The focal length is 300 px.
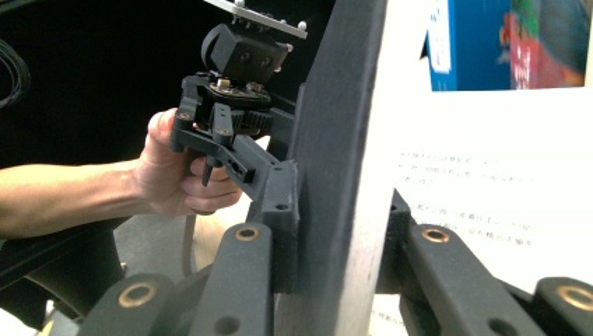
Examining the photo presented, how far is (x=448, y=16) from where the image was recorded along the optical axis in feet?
0.705

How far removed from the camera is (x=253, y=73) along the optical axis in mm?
237

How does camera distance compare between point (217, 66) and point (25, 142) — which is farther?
point (25, 142)

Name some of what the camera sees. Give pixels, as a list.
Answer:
- dark cover board (336, 174)
- printed white page (490, 174)

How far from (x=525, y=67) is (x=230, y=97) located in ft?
0.601

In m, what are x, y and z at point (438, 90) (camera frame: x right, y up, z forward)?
(0.120, 0.066, 0.253)

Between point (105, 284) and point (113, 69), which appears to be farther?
point (113, 69)

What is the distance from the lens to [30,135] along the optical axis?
1033 millimetres

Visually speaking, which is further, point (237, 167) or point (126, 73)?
point (126, 73)

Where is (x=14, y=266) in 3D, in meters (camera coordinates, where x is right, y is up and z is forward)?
(-0.338, -0.118, 0.364)

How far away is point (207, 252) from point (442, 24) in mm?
319

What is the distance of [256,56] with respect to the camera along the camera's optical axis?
22.7 cm

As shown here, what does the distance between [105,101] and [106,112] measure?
39 millimetres

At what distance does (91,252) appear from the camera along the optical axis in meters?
0.413

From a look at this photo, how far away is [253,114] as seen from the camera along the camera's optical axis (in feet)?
0.741

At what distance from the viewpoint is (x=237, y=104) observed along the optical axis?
22.1cm

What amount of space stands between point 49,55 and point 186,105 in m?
1.070

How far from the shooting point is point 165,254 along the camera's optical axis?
144.7cm
